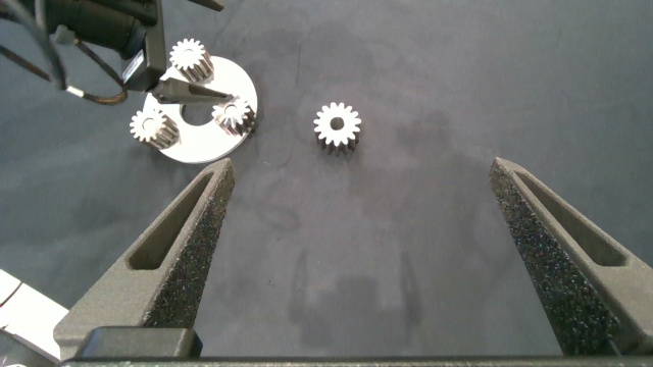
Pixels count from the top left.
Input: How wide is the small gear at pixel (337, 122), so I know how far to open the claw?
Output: roughly 4.7 cm
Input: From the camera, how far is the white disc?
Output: roughly 38.0 cm
